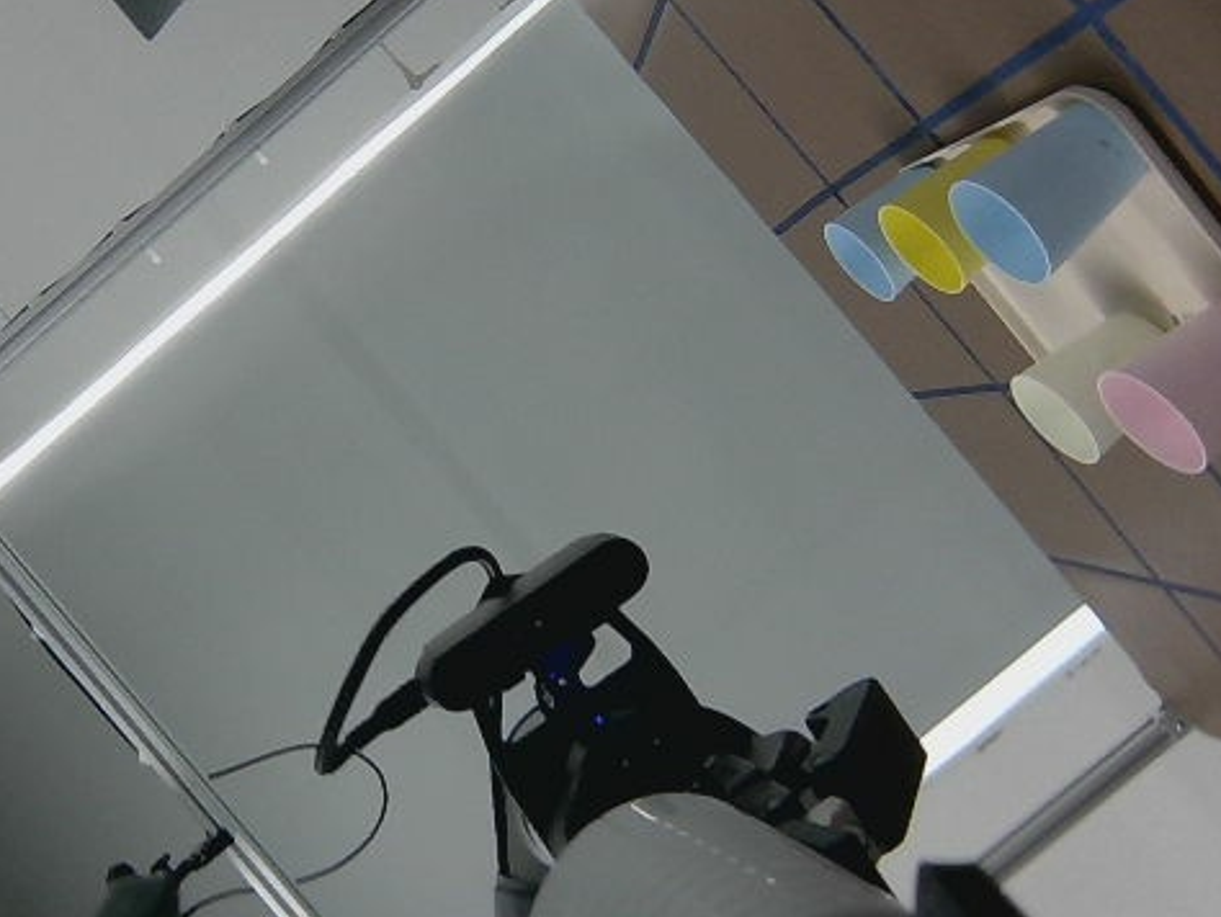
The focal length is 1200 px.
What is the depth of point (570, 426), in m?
2.508
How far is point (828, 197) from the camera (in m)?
1.130
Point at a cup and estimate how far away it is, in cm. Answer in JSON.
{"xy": [1031, 207], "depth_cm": 65.7}
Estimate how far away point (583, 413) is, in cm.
250.7
